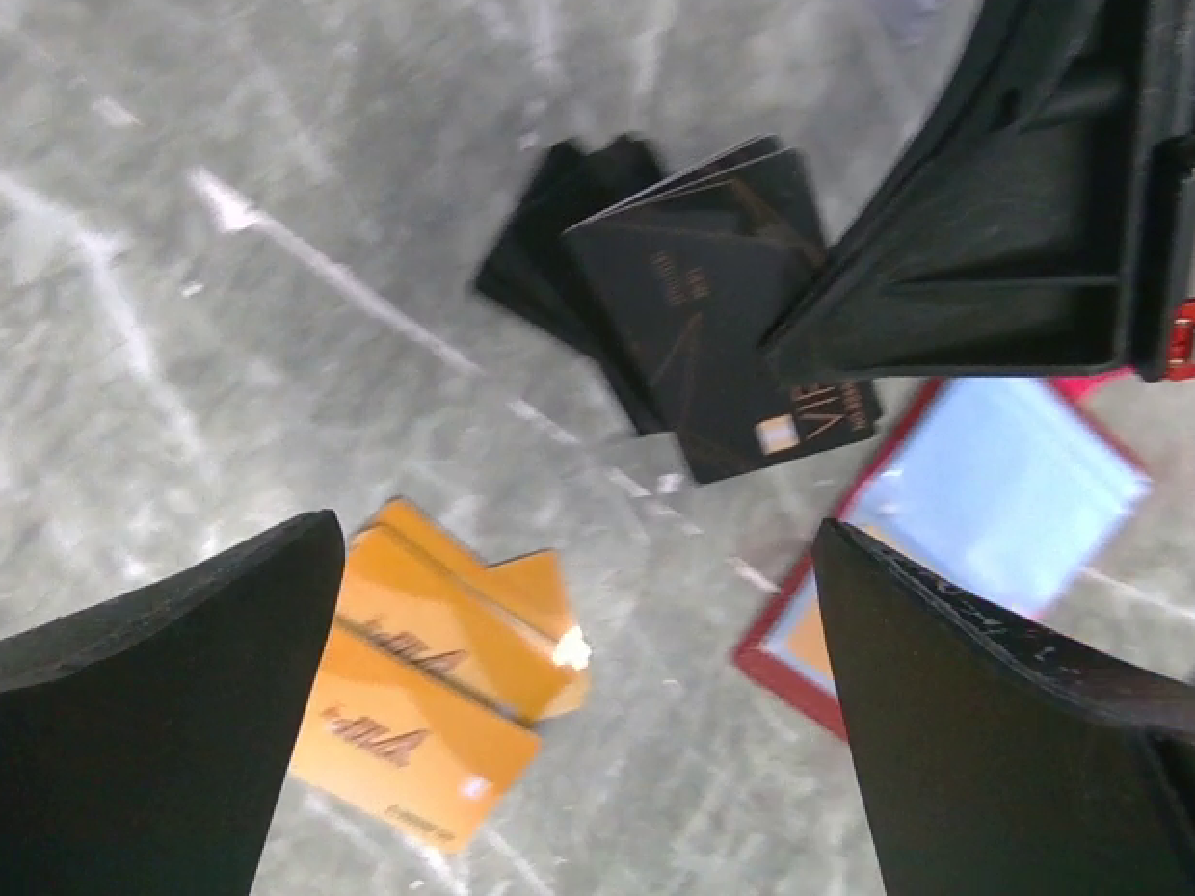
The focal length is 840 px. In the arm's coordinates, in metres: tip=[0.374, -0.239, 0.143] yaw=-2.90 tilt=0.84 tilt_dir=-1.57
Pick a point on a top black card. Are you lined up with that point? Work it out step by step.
Top black card: pixel (702, 299)
Spot straight below the gripper: (494, 460)
Gap right in the image ≈ 0.044 m
Gap up in the image ≈ 0.048 m
Image right, in the arm's axes = (cos(yaw), sin(yaw)) = (cos(-2.90), sin(-2.90)) = (-0.971, -0.239)
Image up, in the arm's axes = (-sin(yaw), cos(yaw)) = (0.239, -0.971)
Move = gap right × image right + gap up × image up = 0.044 × (-0.971, -0.239) + 0.048 × (0.239, -0.971) = (-0.031, -0.057) m
Goal = tip + move = (0.374, -0.239) + (-0.031, -0.057) = (0.343, -0.296) m
Length of the move = √((-0.031)² + (-0.057)²) = 0.065 m
Lined up (within 0.02 m)? 0.065 ≥ 0.02, so no
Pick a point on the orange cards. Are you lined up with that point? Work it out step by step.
Orange cards: pixel (440, 675)
Spot straight below the gripper: (494, 460)
Gap right in the image ≈ -0.018 m
Gap up in the image ≈ -0.071 m
Image right, in the arm's axes = (cos(yaw), sin(yaw)) = (cos(-2.90), sin(-2.90)) = (-0.971, -0.239)
Image up, in the arm's axes = (-sin(yaw), cos(yaw)) = (0.239, -0.971)
Move = gap right × image right + gap up × image up = -0.018 × (-0.971, -0.239) + (-0.071) × (0.239, -0.971) = (0.001, 0.073) m
Goal = tip + move = (0.374, -0.239) + (0.001, 0.073) = (0.375, -0.166) m
Length of the move = √(0.001² + 0.073²) = 0.073 m
Lined up (within 0.02 m)? 0.073 ≥ 0.02, so no
